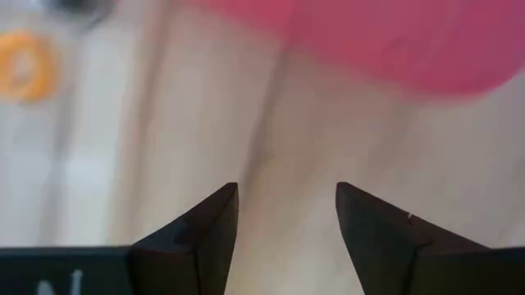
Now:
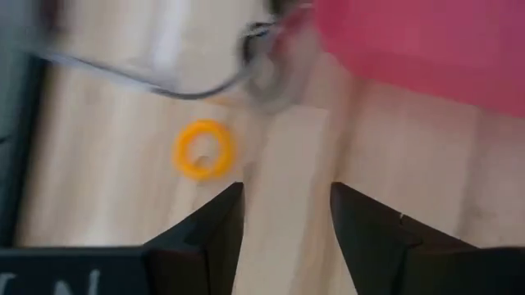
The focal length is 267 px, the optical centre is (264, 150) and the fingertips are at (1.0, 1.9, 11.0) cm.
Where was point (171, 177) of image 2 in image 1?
out of view
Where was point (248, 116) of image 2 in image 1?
[65, 32]
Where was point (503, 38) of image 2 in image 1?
out of view
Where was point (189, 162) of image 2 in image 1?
[11, 80]
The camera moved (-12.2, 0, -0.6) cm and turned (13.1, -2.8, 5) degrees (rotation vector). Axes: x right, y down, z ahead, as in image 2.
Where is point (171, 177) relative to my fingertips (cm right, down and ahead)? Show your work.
Same point in image 1: out of view, so can't triangulate
Depth by eye ~ 22.7 cm
Right of the camera = (x - centre x) * depth / focal length = (171 - 264) * 22.7 / 267 = -7.9 cm
Down from the camera = (y - centre y) * depth / focal length = (177 - 150) * 22.7 / 267 = 2.3 cm
From the fingertips = (right, down, depth) - fingertips = (-7.9, 2.3, 22.7) - (1.0, 1.9, 11.0) = (-8.9, 0.4, 11.7) cm
Between the fingers? no
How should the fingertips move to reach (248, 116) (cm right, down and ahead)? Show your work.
Same point in image 1: (65, 32)
Lens distortion: small
Without the rotation = (65, 32) rotated by (-13.1, 2.8, -5) degrees = (90, 117)
Disparity in x = 90 - 248 = -158 px
Pixels from centre = 90 - 264 = -174 px
Depth = (focal length * move right - pixels from centre * move ahead) / disparity = (267 * (-12.2) - (-174) * (-0.6)) / (-158) = (-3257.4 - 104.4) / (-158) = -3361.8 / (-158) = 21.3 cm
Right of the camera = (x - centre x) * depth / focal length = (248 - 264) * 21.3 / 267 = -1.3 cm
Down from the camera = (y - centre y) * depth / focal length = (116 - 150) * 21.3 / 267 = -2.7 cm
From the fingertips = (right, down, depth) - fingertips = (-1.3, -2.7, 21.3) - (1.0, 1.9, 11.0) = (-2.3, -4.6, 10.3) cm
Between the fingers? no
